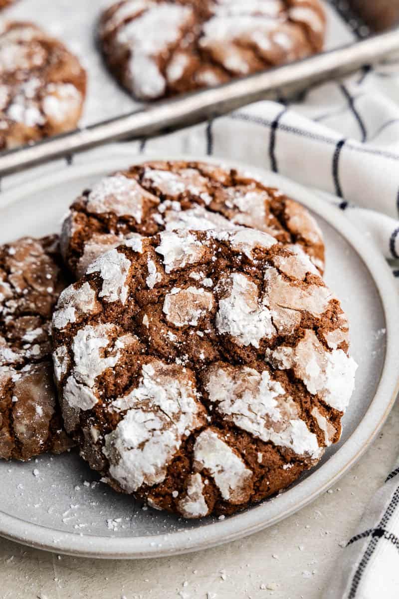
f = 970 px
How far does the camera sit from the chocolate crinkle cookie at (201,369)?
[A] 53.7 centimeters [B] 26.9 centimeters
[B] 26.9 centimeters

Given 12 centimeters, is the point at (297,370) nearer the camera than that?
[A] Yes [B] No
[B] No

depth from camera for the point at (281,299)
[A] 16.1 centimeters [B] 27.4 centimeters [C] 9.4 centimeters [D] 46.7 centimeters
[B] 27.4 centimeters

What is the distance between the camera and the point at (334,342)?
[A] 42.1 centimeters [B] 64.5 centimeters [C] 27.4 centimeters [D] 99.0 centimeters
[C] 27.4 centimeters

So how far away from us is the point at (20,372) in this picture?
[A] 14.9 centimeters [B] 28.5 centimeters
[B] 28.5 centimeters

